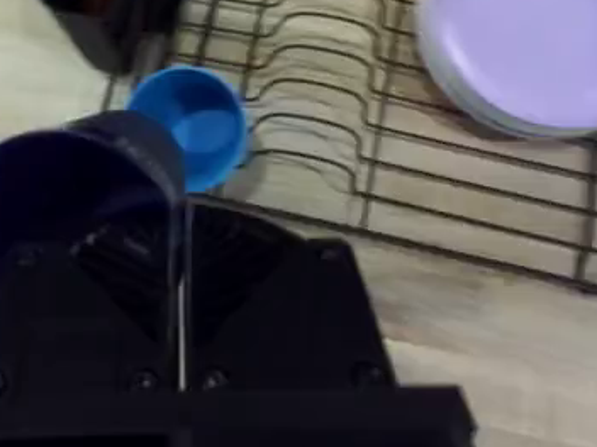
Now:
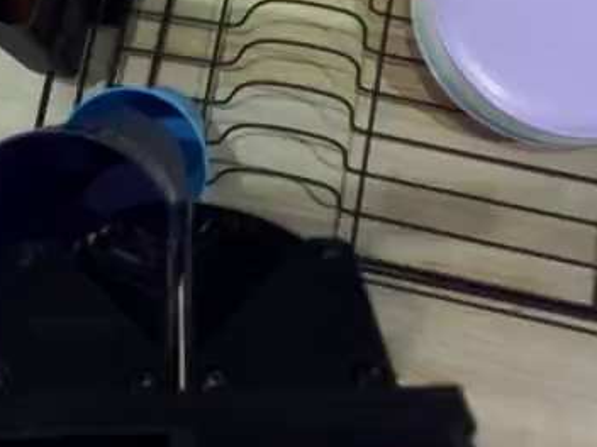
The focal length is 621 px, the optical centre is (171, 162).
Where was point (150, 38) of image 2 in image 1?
[193, 45]
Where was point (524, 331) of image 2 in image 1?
[518, 300]
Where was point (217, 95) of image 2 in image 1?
[249, 93]
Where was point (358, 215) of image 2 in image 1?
[369, 197]
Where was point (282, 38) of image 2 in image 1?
[307, 44]
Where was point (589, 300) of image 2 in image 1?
[572, 274]
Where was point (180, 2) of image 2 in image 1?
[220, 17]
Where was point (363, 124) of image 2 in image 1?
[374, 119]
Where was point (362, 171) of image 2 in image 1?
[372, 159]
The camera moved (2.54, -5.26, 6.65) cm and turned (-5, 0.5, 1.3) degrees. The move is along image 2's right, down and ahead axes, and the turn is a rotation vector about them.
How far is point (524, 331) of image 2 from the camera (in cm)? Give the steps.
Same point in image 1: (518, 300)
Lens distortion: small
Corrected for the turn = (518, 300) rotated by (5, -0.5, -1.3) degrees = (508, 236)
Parallax in y = 236 − 331 = -95 px
Pixels from centre = 236 − 162 = 74 px
Depth = (focal length × move down − pixels from centre × move ahead) ÷ parallax = (621 × (-5.26) − 74 × 6.65) ÷ (-95) = (-3266.46 − 492.1) ÷ (-95) = -3758.56 ÷ (-95) = 39.6 cm
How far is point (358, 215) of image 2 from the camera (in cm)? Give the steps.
Same point in image 1: (369, 197)
Lens distortion: small
Corrected for the turn = (369, 197) rotated by (5, -0.5, -1.3) degrees = (363, 138)
Parallax in y = 138 − 215 = -77 px
Pixels from centre = 138 − 162 = -24 px
Depth = (focal length × move down − pixels from centre × move ahead) ÷ parallax = (621 × (-5.26) − (-24) × 6.65) ÷ (-77) = (-3266.46 − (-159.6)) ÷ (-77) = -3106.86 ÷ (-77) = 40.3 cm
